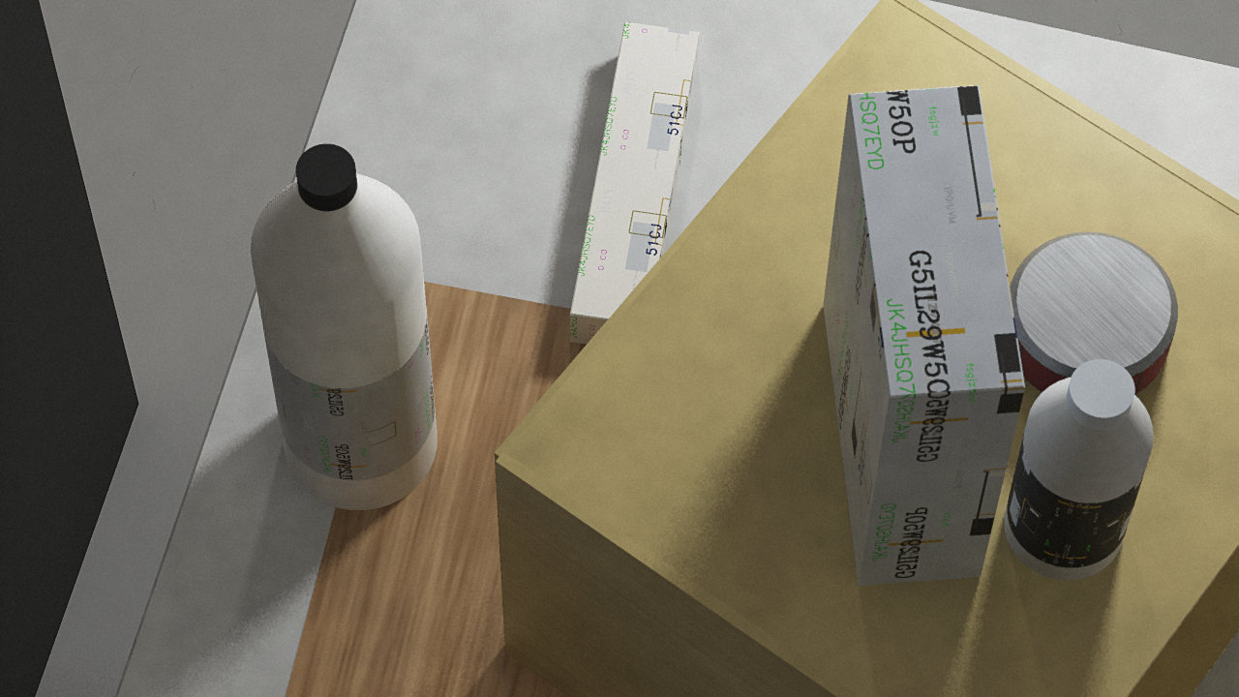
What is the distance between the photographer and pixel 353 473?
2038 mm

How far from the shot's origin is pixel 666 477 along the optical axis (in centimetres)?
181.8

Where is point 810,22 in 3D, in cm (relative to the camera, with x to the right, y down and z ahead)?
(11.7, -19.9, 223.4)

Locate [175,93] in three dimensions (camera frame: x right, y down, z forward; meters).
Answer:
(-0.394, -0.226, 3.246)

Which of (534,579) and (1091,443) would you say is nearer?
(1091,443)

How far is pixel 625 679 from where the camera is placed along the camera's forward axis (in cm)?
194.5

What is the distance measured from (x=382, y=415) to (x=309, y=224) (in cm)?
17.3

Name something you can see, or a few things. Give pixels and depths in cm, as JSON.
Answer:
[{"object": "bottle", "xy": [347, 333], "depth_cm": 188.8}, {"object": "can", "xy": [1092, 309], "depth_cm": 182.3}]

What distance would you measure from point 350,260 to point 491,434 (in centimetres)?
27.2

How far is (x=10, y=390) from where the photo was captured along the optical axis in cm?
269.9

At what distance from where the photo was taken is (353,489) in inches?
80.96

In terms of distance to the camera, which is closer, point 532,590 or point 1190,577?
point 1190,577

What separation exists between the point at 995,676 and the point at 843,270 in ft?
0.690

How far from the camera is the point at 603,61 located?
7.283 feet

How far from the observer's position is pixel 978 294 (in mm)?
1630

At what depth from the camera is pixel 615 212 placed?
2131mm

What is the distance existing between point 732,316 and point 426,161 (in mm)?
382

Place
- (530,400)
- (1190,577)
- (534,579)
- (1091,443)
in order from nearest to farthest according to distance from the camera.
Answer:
(1091,443) < (1190,577) < (534,579) < (530,400)
